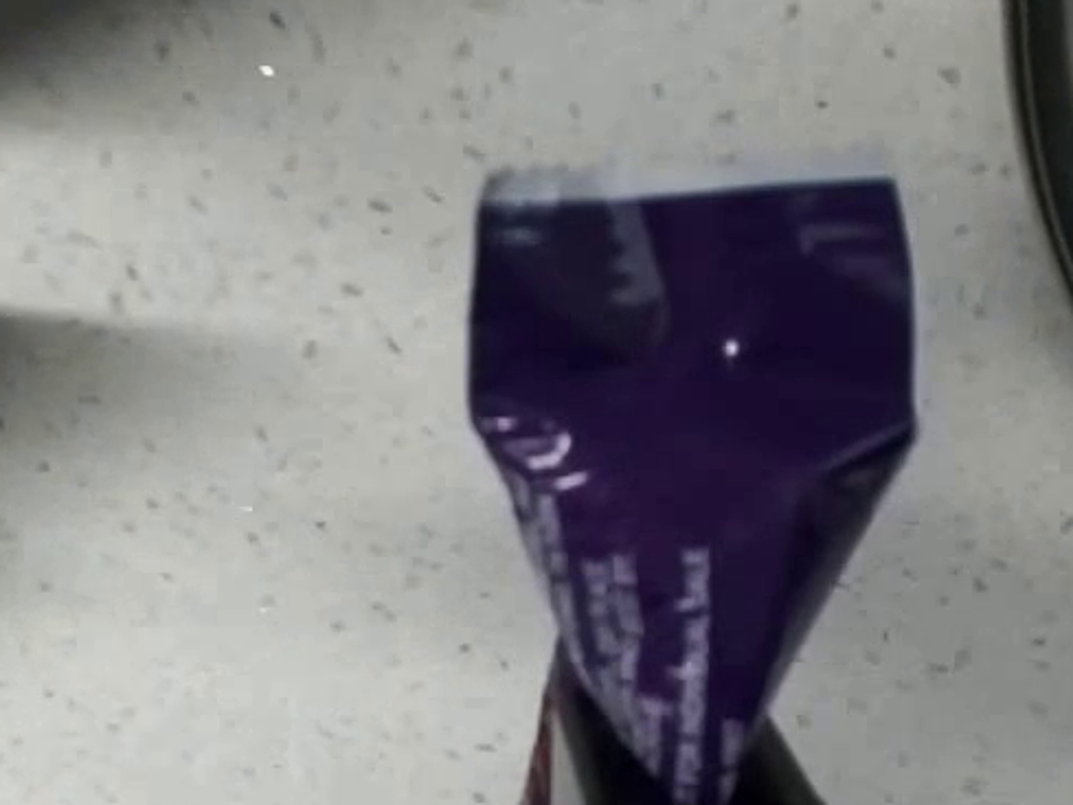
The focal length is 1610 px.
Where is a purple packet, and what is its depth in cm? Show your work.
Location: (694, 308)
Endpoints: (512, 501), (876, 501)
Apparent size = 876 - 512 = 364 px
Physical size: about 3.2 cm
Depth = focal length * physical size / apparent size = 1610 * 3.2 / 364 = 14.2 cm
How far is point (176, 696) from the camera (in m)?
0.336
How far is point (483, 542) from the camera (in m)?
0.297
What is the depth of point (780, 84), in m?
0.239
